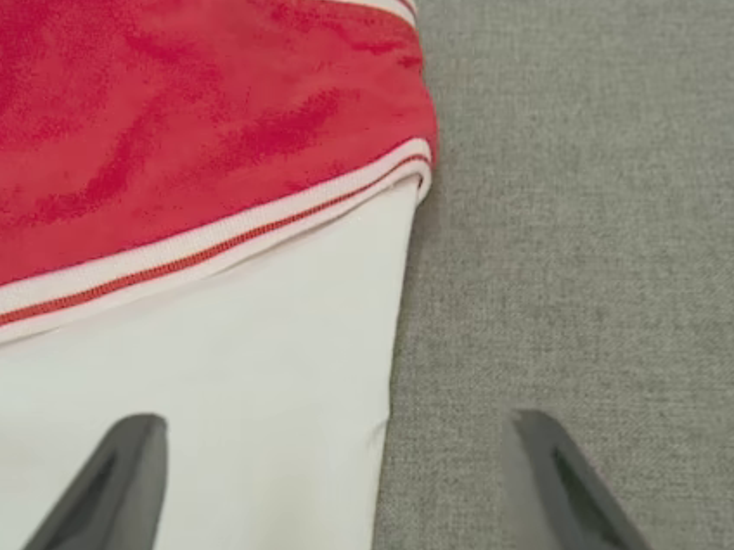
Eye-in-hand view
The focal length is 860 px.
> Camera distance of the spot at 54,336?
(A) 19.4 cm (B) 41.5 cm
(A)
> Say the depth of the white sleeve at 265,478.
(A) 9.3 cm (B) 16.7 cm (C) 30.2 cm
(B)
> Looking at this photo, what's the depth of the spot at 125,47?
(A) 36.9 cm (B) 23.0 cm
(B)
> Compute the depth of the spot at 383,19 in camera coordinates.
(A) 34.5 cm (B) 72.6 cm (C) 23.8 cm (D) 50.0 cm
(C)
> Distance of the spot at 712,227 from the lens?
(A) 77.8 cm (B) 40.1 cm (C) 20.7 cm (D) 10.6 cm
(C)
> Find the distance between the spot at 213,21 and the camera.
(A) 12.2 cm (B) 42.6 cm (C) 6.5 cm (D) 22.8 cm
(D)
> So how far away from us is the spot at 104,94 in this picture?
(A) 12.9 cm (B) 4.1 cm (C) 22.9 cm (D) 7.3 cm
(C)
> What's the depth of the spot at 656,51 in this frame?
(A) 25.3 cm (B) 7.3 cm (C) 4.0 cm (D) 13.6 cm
(A)
